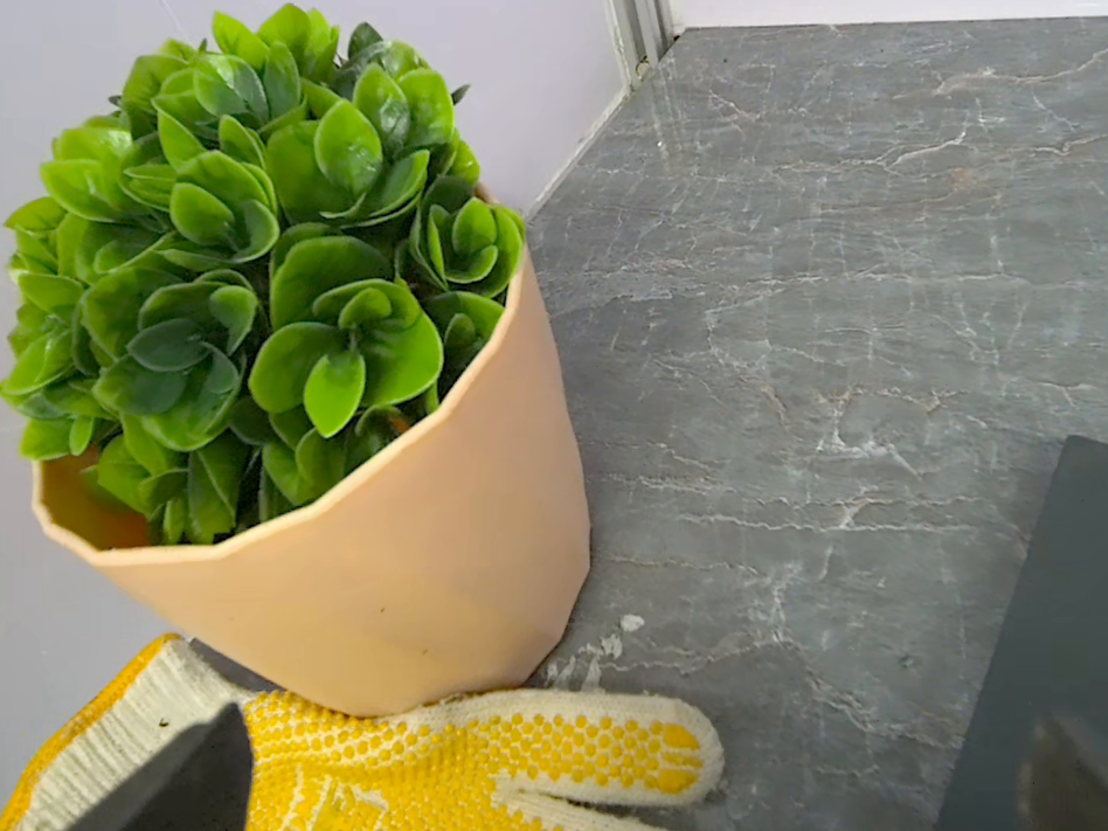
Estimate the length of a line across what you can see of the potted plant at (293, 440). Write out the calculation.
Physical size: about 17.5 cm
Edge pixels: (199, 45), (359, 713)
Apparent size = sqrt((359 - 199)^2 + (713 - 45)^2) = 687 px
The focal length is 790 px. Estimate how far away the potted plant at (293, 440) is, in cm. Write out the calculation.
Distance = focal length * physical size / apparent size = 790 * 17.5 / 687 = 20.1 cm
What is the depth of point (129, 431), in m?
0.181
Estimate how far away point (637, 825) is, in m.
0.212
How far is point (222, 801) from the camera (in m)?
0.091
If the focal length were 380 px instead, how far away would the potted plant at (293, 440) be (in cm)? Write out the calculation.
Distance = focal length * physical size / apparent size = 380 * 17.5 / 687 = 9.7 cm
